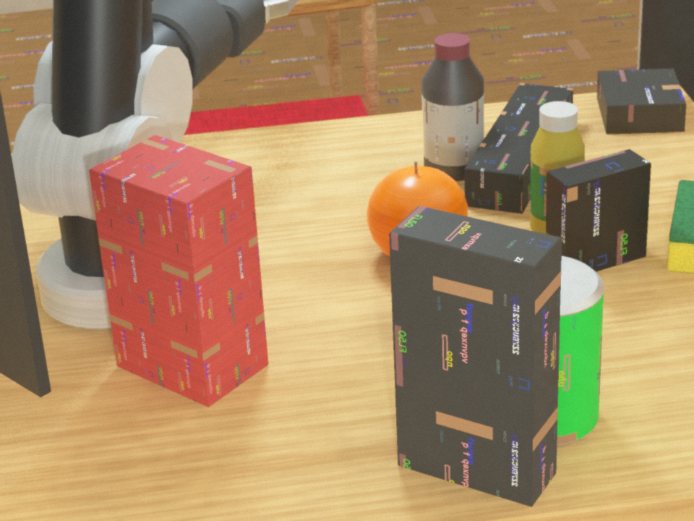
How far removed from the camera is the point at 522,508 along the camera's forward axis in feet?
3.305

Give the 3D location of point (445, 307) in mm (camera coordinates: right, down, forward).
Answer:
(60, 29, 967)

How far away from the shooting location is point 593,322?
1020mm

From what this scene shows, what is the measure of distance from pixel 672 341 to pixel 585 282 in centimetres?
16.4

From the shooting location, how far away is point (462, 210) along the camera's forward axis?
125.0 cm

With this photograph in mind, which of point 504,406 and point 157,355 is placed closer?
point 504,406

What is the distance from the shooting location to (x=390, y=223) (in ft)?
4.063

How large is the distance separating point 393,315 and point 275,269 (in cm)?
30.3

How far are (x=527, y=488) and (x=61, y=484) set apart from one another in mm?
305

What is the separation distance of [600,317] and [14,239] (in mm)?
380

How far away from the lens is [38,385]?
930mm

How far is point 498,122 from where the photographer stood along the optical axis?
4.629ft

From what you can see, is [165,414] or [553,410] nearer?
[553,410]

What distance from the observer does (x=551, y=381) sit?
98.7 cm

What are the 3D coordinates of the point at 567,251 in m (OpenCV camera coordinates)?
(0.170, -0.007, 1.229)

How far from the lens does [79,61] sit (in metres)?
1.149

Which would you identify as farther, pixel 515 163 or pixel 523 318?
pixel 515 163

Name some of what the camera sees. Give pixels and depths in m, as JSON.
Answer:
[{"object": "box", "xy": [510, 151], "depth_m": 1.360}]
